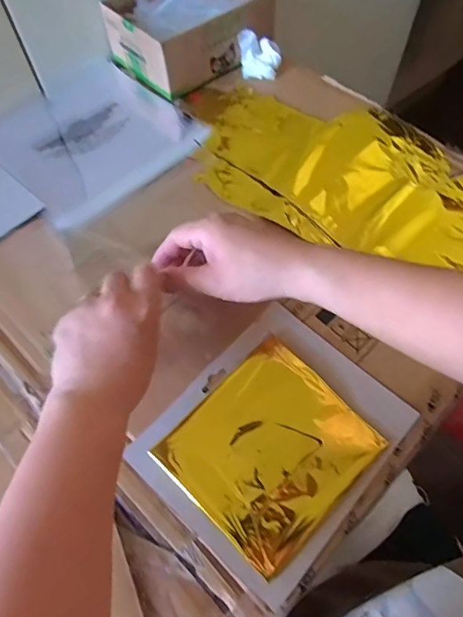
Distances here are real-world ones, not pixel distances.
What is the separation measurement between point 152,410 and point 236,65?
470 millimetres

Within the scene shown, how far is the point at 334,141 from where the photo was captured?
1.713 feet

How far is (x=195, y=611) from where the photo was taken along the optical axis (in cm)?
30.4

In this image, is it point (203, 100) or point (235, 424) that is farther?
point (203, 100)

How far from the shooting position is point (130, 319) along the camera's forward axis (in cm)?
30.1

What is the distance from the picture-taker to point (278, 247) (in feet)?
1.070

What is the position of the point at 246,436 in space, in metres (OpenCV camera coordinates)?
(0.013, 0.105, 0.350)

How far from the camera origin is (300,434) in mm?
351

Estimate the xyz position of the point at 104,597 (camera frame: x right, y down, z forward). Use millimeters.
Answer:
(-69, 158, 233)

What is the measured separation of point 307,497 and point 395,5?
4.162ft

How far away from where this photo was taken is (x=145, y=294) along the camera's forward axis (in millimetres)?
317

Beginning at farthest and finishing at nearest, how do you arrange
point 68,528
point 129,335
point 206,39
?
point 206,39
point 129,335
point 68,528

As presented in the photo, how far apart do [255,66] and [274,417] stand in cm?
46.3

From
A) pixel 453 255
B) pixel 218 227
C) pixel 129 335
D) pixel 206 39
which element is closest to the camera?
pixel 129 335

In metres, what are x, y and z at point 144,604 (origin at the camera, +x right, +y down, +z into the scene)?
(-0.062, 0.211, 0.302)

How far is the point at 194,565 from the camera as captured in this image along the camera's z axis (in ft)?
1.037

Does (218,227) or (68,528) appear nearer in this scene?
(68,528)

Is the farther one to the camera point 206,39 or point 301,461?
point 206,39

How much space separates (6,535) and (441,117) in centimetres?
211.2

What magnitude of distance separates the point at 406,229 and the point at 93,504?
393 mm

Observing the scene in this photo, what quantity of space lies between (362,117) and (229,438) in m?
0.415

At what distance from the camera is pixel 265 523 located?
0.324m

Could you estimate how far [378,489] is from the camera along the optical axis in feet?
1.114
